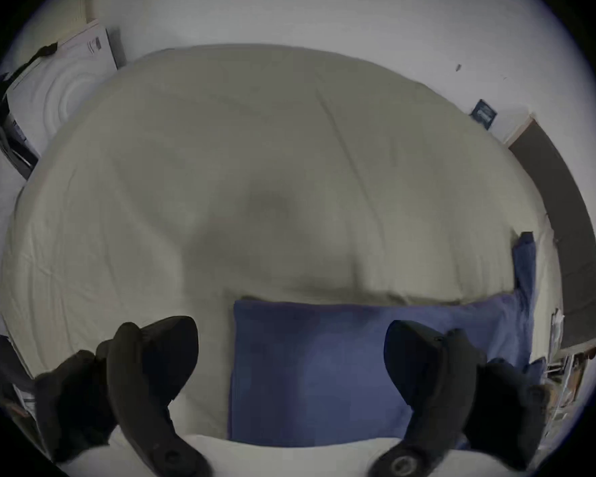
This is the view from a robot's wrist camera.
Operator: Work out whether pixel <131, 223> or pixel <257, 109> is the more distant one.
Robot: pixel <257, 109>
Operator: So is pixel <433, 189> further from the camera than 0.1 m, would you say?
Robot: yes
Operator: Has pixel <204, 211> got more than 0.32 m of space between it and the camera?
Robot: no
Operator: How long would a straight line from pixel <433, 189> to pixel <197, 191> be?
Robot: about 0.293 m
